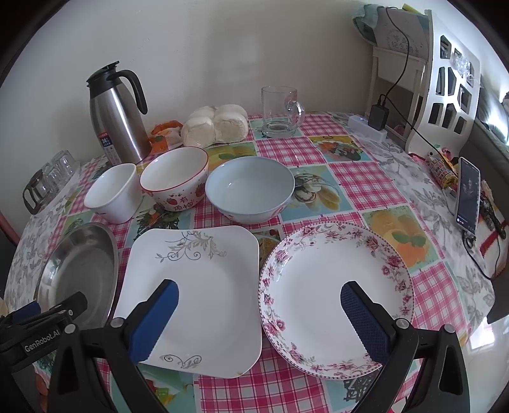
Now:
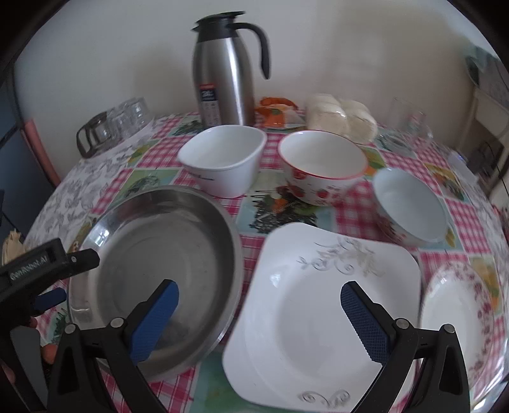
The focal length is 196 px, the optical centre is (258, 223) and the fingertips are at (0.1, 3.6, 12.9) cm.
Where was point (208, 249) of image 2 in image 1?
[110, 263]
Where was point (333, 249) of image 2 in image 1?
[180, 242]
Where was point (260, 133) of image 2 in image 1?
[133, 166]
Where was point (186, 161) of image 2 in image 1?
[87, 205]
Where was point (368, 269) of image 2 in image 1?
[211, 251]
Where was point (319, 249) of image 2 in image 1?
[170, 245]
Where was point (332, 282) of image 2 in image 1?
[185, 268]
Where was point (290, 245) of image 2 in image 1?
[148, 247]
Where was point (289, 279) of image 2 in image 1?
[152, 272]
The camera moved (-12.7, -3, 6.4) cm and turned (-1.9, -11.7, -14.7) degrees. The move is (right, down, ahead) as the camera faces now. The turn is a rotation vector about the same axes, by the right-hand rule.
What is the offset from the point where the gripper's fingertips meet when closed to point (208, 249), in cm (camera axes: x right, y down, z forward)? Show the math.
In image 1: (110, 263)
Lens distortion: too large to triangulate
Estimated depth ~ 21.4 cm
Right of the camera ~ -5.6 cm
Down from the camera ~ 2.9 cm
From the fingertips = (right, down, depth) - fingertips = (-5.6, 2.9, 21.4) - (0.1, 3.6, 12.9) = (-5.7, -0.7, 8.5) cm
Between the fingers? no
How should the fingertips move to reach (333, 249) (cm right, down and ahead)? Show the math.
In image 1: (180, 242)
Lens distortion: too large to triangulate
Estimated depth ~ 18.6 cm
Right of the camera ~ 7.6 cm
Down from the camera ~ 2.6 cm
From the fingertips = (right, down, depth) - fingertips = (7.6, 2.6, 18.6) - (0.1, 3.6, 12.9) = (7.5, -1.0, 5.7) cm
Between the fingers? no
